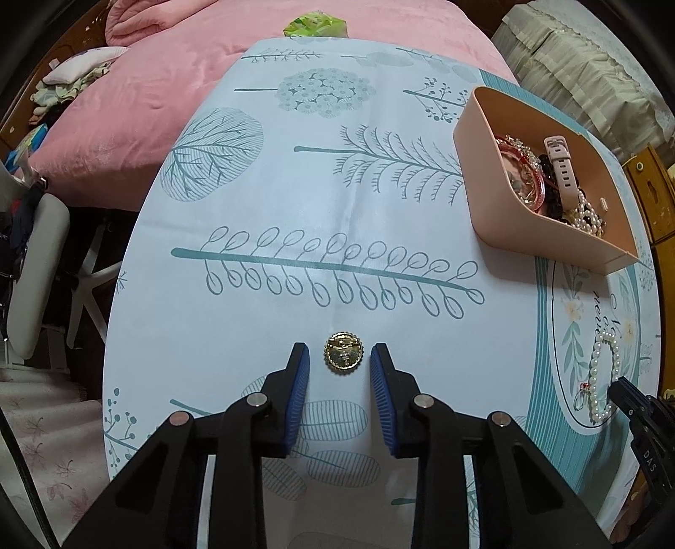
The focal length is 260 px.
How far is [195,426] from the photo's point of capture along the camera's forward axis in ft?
0.217

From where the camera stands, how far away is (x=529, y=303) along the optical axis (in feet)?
0.458

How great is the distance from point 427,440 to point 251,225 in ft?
0.458

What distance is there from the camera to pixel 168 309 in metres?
0.132

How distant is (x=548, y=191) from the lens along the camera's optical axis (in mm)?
151

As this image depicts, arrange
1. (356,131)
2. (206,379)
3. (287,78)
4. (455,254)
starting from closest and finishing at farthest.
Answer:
(206,379) < (455,254) < (356,131) < (287,78)

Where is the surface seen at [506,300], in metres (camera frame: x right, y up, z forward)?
(0.109, -0.008, 0.139)

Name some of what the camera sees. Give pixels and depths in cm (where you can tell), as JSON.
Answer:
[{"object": "round gold brooch", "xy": [343, 358], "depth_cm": 12.7}, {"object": "green packet", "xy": [314, 25]}, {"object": "pink bed", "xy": [139, 105]}, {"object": "white chair", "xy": [38, 270]}]

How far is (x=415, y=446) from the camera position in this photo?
6.4 centimetres

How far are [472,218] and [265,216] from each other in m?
0.132

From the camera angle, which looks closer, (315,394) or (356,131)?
(315,394)

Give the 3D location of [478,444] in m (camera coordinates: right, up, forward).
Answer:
(0.044, -0.049, 0.060)

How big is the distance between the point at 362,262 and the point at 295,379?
74mm

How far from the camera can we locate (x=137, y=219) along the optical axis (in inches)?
5.77

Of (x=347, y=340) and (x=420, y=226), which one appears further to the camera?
(x=420, y=226)

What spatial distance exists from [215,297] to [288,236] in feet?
0.178

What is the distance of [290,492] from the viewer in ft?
0.358

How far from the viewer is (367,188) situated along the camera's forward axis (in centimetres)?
15.4
